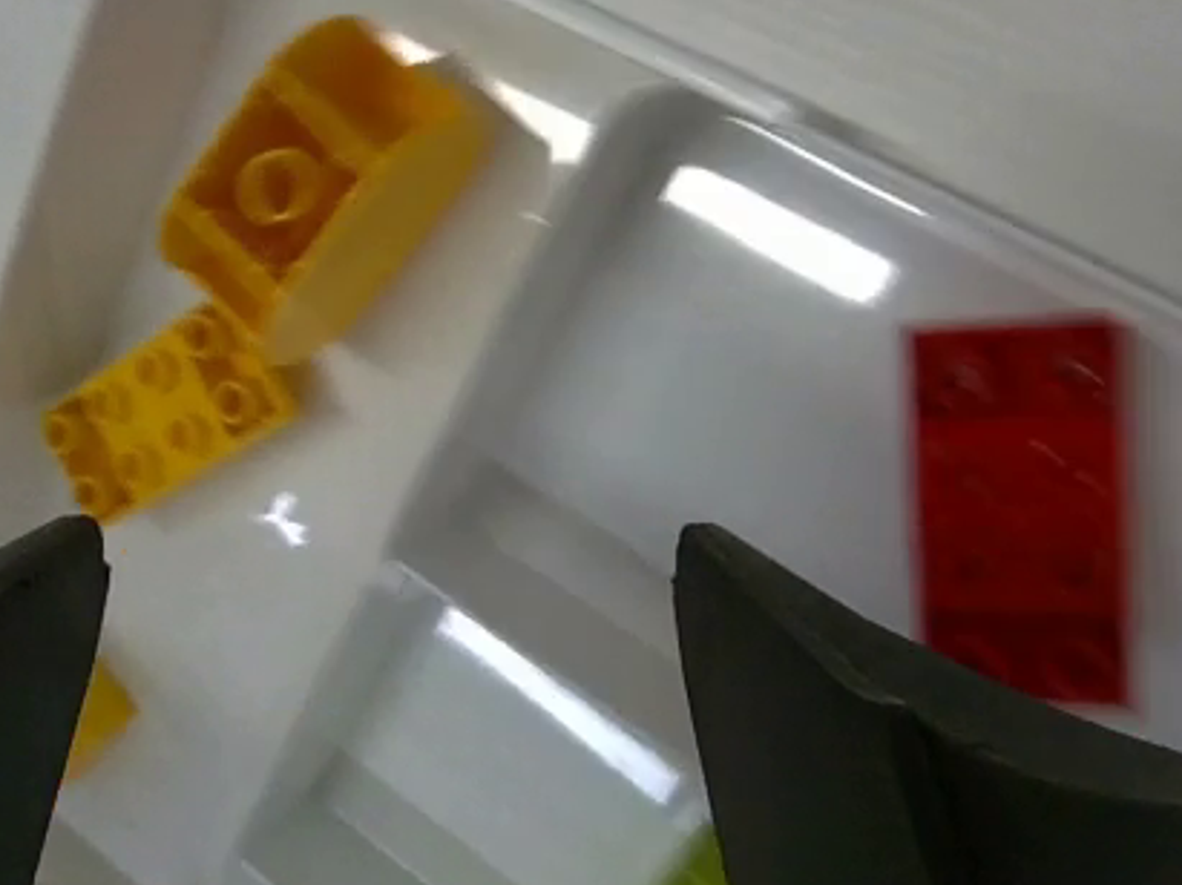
1. How wide do my fingers need to spread to hold the orange lego at <349, 150> in m? Roughly is fine. Reply in plain English.
Close to 0.06 metres.
2. what is distance of the orange lego at <349, 150> to the camera
Measure in m. Roughly is fine. Reply in plain English.
Around 0.21 metres.
3. Could you estimate how far the red lego at <1019, 403> is from the camera in m? Roughly is fine. Reply in plain English.
The camera is 0.18 metres from the red lego at <1019, 403>.
4. Measure the straight-line distance from the orange lego at <349, 150> to the red lego at <1019, 403>. Measure in m. Roughly is fine. Reply in plain English.
approx 0.12 metres
